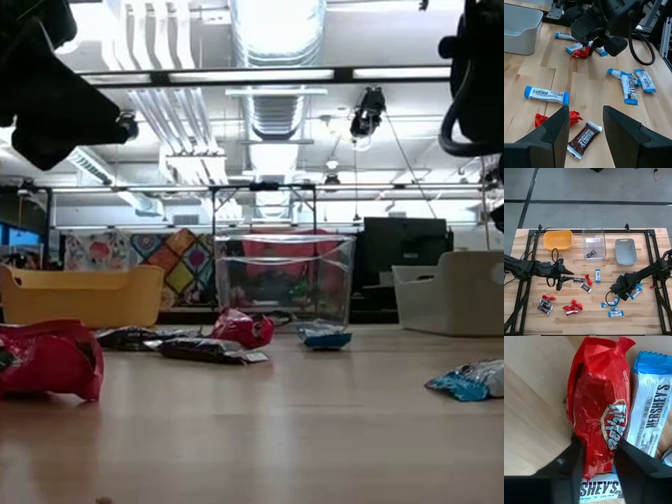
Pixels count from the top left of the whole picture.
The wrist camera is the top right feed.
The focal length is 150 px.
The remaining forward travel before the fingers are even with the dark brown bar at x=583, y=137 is 12 cm.
